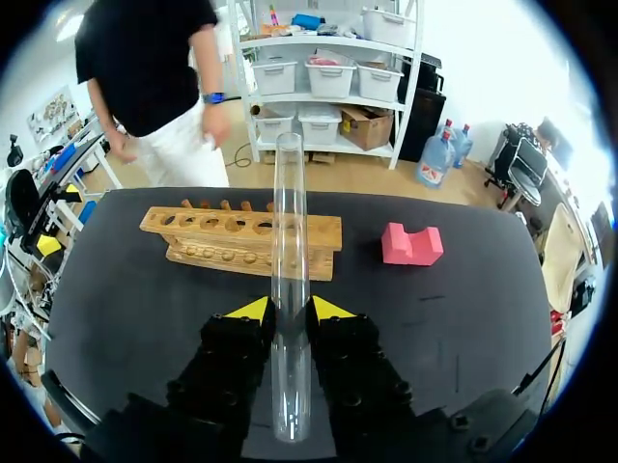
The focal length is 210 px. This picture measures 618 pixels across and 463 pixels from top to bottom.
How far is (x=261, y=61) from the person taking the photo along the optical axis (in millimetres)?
1131

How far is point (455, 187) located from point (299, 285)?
1.98 meters

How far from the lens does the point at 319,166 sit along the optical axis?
62.10 inches

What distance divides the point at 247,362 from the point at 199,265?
9.10 inches

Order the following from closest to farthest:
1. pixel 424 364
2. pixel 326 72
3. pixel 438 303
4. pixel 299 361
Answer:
pixel 299 361 < pixel 424 364 < pixel 438 303 < pixel 326 72

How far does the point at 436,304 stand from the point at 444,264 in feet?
0.22

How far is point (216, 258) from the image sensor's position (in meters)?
0.25

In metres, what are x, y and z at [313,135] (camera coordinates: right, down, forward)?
(0.126, -0.657, 1.407)

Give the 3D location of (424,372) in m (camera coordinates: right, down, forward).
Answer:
(0.156, 0.181, 0.160)

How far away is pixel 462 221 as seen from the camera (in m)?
0.29

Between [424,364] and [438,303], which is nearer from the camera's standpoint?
[424,364]

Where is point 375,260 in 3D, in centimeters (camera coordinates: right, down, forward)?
(10.7, 5.0, 25.9)

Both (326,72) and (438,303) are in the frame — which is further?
(326,72)

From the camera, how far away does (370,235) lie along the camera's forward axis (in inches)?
11.19

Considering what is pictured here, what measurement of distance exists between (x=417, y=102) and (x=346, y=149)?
0.72m

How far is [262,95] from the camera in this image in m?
1.18

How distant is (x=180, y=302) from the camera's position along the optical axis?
0.23 metres

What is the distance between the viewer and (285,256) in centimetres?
10.4

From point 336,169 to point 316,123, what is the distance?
0.40 meters

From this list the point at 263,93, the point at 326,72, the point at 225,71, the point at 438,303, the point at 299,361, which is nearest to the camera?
the point at 299,361

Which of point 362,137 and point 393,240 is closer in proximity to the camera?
point 393,240

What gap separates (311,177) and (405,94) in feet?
3.23

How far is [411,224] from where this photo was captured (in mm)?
293
